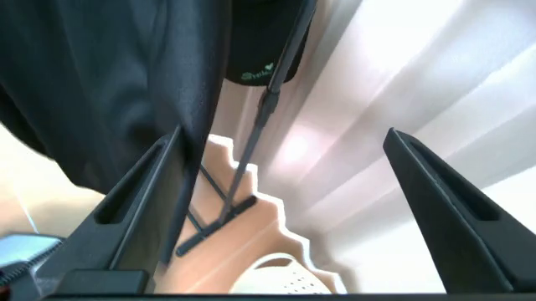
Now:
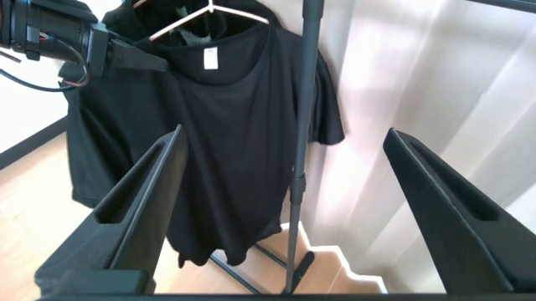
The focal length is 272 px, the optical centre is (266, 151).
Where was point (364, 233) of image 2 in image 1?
[311, 193]
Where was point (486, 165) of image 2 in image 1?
[453, 157]
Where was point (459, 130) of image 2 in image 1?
[446, 113]
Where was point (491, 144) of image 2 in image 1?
[469, 136]
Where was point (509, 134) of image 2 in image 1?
[491, 131]
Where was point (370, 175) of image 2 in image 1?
[340, 135]
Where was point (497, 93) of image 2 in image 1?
[503, 82]
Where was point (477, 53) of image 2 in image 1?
[507, 30]
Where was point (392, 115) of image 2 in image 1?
[388, 76]
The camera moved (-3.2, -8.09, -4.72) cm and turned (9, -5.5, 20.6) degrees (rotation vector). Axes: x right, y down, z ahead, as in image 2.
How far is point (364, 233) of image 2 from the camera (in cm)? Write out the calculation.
Same point in image 1: (311, 193)
Lens distortion: small
Corrected for the turn = (311, 193) rotated by (-9, 5.5, -20.6) degrees = (360, 214)
Disparity in y = 214 - 233 = -19 px
Pixels from centre = 214 - 151 = 63 px
Depth = (focal length * move down - pixels from centre * move ahead) / disparity = (272 * (-8.09) - 63 * (-4.72)) / (-19) = (-2200.48 - (-297.36)) / (-19) = -1903.12 / (-19) = 100.2 cm
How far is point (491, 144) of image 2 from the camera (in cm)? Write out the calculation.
Same point in image 1: (469, 136)
Lens distortion: small
Corrected for the turn = (469, 136) rotated by (-9, 5.5, -20.6) degrees = (496, 99)
Disparity in y = 99 - 144 = -45 px
Pixels from centre = 99 - 151 = -52 px
Depth = (focal length * move down - pixels from centre * move ahead) / disparity = (272 * (-8.09) - (-52) * (-4.72)) / (-45) = (-2200.48 - 245.44) / (-45) = -2445.92 / (-45) = 54.4 cm
